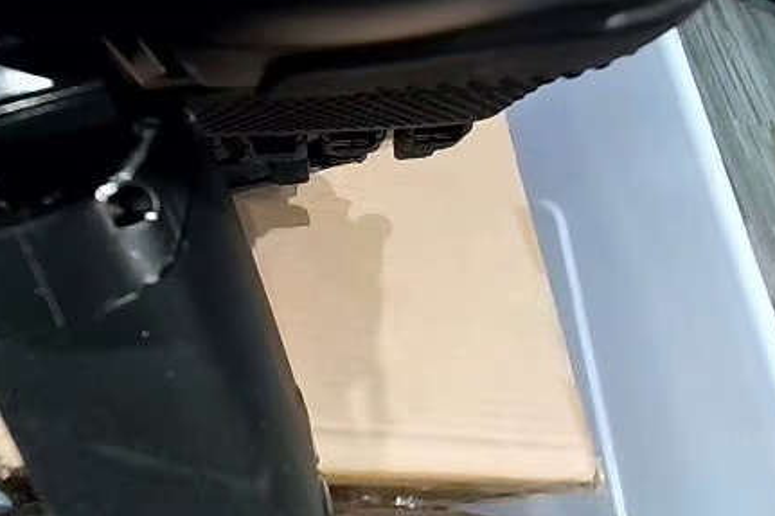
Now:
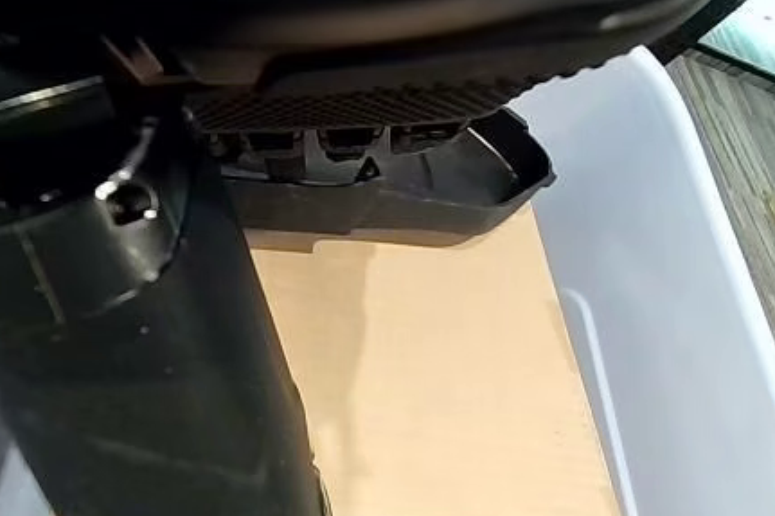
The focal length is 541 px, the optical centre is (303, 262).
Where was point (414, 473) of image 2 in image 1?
[370, 370]
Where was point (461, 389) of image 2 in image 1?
[420, 290]
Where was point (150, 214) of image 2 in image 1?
on the gripper
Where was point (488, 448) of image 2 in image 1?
[447, 347]
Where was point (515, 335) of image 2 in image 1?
[478, 237]
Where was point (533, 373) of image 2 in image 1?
[496, 274]
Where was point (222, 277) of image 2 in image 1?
on the gripper
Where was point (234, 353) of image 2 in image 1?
on the gripper
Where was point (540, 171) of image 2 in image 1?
hidden
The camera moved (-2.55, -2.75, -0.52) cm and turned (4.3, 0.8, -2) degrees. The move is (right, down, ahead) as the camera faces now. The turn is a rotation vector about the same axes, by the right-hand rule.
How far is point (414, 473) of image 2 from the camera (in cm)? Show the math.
Match in image 1: (370, 370)
Lens distortion: small
Without the rotation = (370, 370) rotated by (-4.3, -0.8, 2) degrees = (359, 415)
Shift in y = 415 - 473 = -58 px
Pixels from centre = 415 - 262 = 153 px
Depth = (focal length * move down - pixels from centre * move ahead) / shift = (541 * (-2.75) - 153 * (-0.52)) / (-58) = (-1487.75 - (-79.56)) / (-58) = -1408.19 / (-58) = 24.3 cm
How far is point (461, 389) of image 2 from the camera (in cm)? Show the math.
Match in image 1: (420, 290)
Lens distortion: small
Without the rotation = (420, 290) rotated by (-4.3, -0.8, 2) degrees = (411, 335)
Shift in y = 335 - 389 = -54 px
Pixels from centre = 335 - 262 = 73 px
Depth = (focal length * move down - pixels from centre * move ahead) / shift = (541 * (-2.75) - 73 * (-0.52)) / (-54) = (-1487.75 - (-37.96)) / (-54) = -1449.79 / (-54) = 26.8 cm
